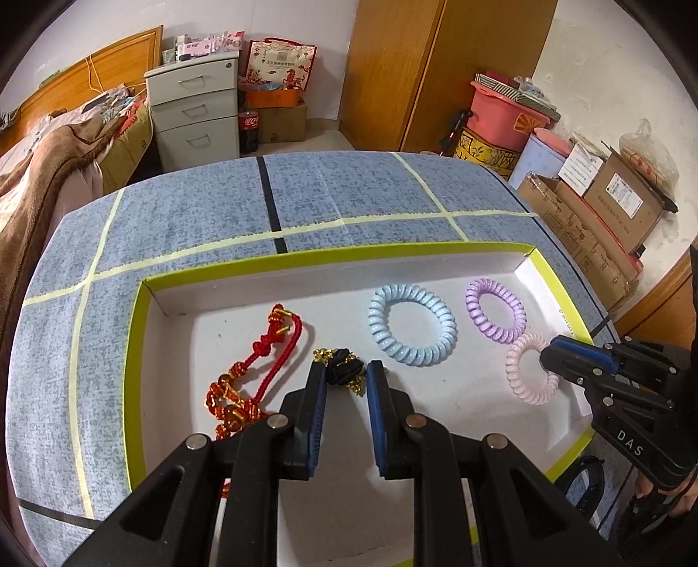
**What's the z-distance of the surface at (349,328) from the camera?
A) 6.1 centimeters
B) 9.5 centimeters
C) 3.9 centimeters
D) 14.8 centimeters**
D

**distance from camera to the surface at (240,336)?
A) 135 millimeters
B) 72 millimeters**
A

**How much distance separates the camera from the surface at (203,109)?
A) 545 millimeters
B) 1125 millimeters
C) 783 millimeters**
C

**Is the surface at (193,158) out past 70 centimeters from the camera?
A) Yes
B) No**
A

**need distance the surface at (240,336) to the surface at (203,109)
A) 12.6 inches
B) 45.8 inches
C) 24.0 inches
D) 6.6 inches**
B

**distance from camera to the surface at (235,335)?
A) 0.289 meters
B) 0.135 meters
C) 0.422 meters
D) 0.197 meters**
B

